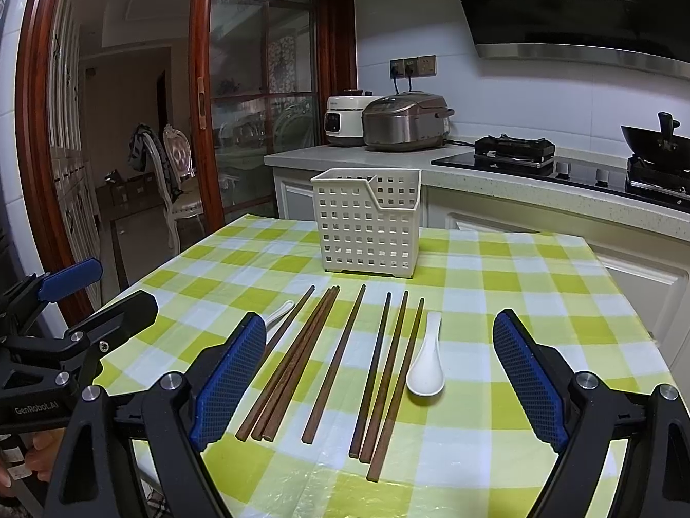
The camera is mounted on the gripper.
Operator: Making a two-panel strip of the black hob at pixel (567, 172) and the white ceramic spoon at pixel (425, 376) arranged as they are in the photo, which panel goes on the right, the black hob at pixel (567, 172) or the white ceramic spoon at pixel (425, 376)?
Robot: The black hob.
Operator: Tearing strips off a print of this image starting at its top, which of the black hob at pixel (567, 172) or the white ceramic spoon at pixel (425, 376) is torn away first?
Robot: The black hob.
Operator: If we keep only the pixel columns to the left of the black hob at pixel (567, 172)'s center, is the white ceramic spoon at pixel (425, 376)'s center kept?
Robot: Yes.
